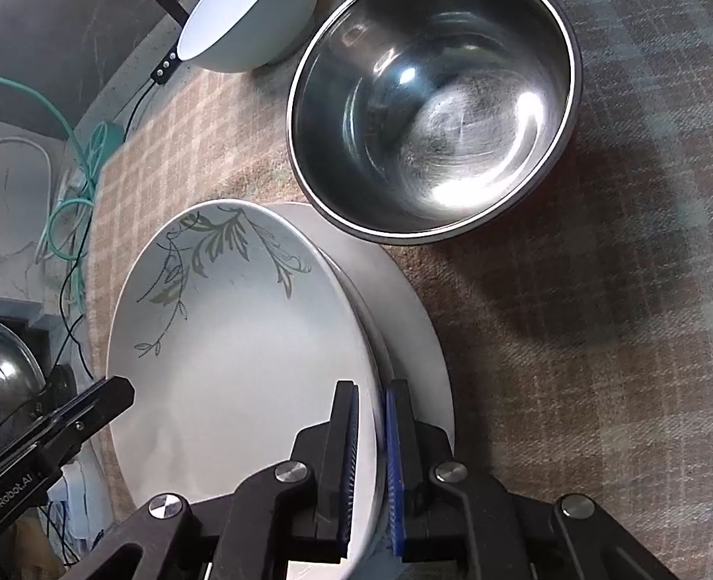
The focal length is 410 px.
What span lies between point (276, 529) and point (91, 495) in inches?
23.04

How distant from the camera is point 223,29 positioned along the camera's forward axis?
19.4 cm

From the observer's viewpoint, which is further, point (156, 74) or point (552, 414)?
point (156, 74)

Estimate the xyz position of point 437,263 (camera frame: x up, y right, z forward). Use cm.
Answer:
(1.1, 3.4, 17.2)

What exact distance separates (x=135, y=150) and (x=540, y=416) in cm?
43.1

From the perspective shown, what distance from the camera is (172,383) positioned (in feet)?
0.68

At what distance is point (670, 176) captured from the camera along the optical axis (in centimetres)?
11.9

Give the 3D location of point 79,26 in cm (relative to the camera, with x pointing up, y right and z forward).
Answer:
(33.5, -36.0, 35.1)

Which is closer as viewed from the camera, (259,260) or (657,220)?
(657,220)

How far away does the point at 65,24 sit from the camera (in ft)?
1.10

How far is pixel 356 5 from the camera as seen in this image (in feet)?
0.45

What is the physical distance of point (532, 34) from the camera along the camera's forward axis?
111 mm

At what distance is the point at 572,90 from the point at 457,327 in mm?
102

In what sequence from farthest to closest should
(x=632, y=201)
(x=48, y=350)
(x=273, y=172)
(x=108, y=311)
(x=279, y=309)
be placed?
(x=48, y=350) > (x=108, y=311) > (x=273, y=172) > (x=279, y=309) > (x=632, y=201)

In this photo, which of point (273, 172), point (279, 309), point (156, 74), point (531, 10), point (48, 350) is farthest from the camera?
point (48, 350)

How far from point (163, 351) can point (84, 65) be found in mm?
496

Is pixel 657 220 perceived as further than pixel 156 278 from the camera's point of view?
No

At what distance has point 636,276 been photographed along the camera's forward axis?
4.97 inches

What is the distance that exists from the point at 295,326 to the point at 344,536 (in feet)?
0.36

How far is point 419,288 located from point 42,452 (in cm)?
18.7

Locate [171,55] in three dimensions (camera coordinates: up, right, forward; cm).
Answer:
(28.7, -23.0, 40.5)

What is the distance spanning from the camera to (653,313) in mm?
121

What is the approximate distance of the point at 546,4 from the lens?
0.09 metres
